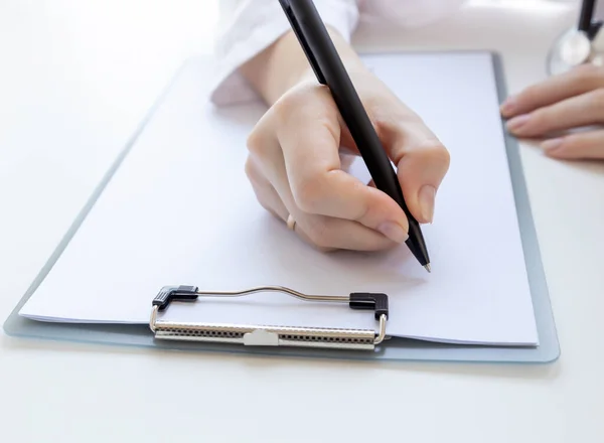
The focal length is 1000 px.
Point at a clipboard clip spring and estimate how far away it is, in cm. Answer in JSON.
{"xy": [270, 331], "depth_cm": 42.0}
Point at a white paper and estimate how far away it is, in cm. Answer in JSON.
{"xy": [250, 247], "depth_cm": 46.9}
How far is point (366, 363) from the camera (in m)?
0.413
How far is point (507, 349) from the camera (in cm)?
41.1
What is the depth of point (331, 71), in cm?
44.2
